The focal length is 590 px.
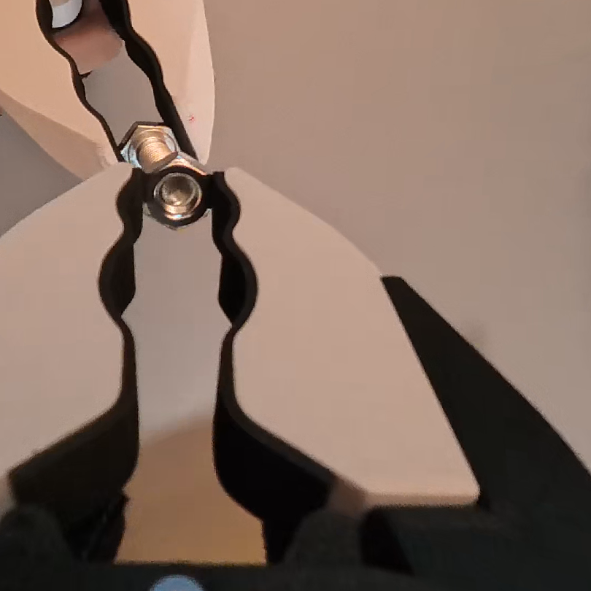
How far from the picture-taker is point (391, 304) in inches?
3.80

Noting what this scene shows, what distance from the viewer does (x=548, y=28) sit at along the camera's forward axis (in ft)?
1.221

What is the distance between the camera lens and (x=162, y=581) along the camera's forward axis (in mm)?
56

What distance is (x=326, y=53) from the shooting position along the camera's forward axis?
33.4 cm

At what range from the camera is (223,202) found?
120mm

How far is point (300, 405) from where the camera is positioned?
0.078 metres

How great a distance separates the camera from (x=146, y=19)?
0.510ft
